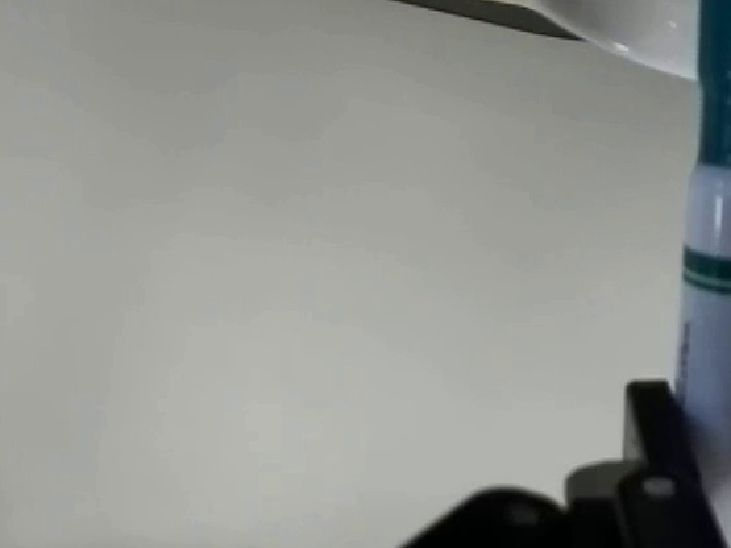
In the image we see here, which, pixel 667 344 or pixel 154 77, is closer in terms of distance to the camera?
pixel 667 344

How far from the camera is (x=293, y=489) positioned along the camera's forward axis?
653mm

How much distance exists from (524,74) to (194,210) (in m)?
0.235

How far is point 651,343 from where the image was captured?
23.62 inches

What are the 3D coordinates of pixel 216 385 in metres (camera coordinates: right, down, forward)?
(-0.096, 0.075, 0.667)

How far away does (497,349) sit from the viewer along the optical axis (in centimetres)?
62.4

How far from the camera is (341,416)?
64.7 centimetres

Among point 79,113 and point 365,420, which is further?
point 79,113

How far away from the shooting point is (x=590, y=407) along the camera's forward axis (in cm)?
60.8

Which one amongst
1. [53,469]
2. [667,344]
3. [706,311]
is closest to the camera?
[706,311]

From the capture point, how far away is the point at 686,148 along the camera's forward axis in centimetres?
59.8

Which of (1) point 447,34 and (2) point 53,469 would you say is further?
(2) point 53,469

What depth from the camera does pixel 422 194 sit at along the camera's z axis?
638mm

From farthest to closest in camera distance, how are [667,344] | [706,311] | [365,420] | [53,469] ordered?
[53,469] > [365,420] > [667,344] > [706,311]

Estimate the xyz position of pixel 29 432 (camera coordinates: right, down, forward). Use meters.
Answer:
(-0.221, 0.108, 0.695)

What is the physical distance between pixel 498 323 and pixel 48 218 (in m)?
0.310

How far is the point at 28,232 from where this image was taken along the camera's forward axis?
2.298ft

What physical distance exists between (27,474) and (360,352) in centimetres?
24.2

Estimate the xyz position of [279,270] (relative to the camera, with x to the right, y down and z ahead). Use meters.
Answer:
(-0.054, -0.001, 0.659)

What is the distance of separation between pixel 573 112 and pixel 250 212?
222mm

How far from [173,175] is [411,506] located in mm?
270

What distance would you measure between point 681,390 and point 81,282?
0.591m

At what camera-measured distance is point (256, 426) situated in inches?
25.97
